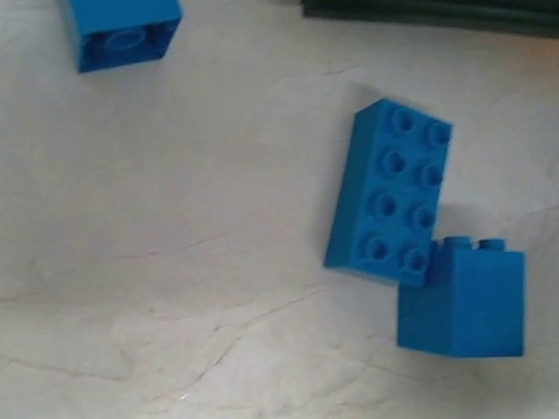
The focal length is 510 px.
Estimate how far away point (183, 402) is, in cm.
18.3
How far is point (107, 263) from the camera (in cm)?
17.7
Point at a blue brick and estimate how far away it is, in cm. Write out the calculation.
Pixel: (387, 206)
Edge pixels: (373, 274), (409, 108)
Apparent size = sqrt((409 - 373)^2 + (274 - 108)^2) = 170 px
Real size ≈ 6.2 cm
Depth = focal length * real size / apparent size = 510 * 6.2 / 170 = 18.6 cm
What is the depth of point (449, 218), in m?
0.215
